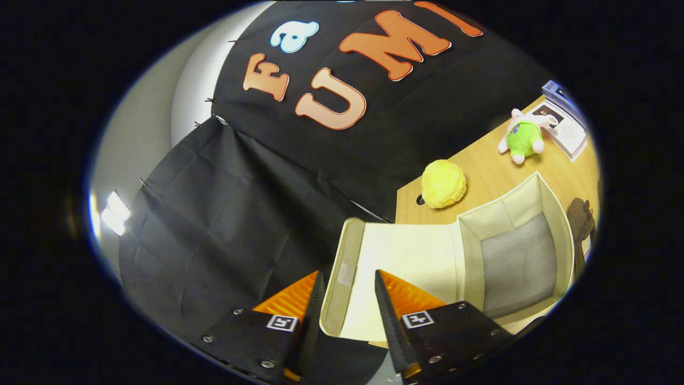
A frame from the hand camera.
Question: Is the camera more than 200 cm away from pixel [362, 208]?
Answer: no

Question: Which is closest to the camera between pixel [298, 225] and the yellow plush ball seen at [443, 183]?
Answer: yellow plush ball seen at [443, 183]

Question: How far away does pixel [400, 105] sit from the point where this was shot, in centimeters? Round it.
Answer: 58

